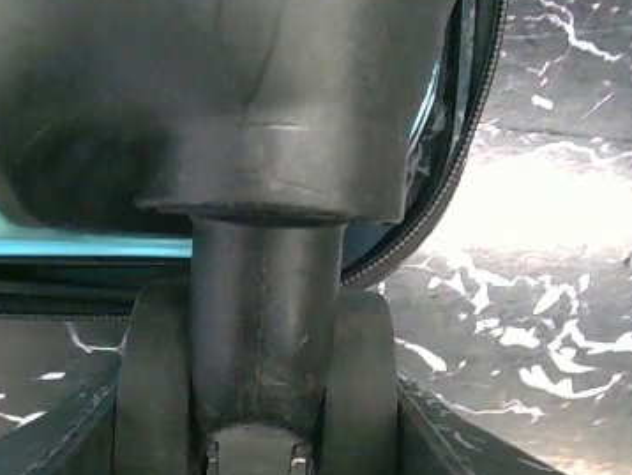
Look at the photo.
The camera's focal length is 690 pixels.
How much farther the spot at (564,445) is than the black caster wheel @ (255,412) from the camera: 18.4 cm.
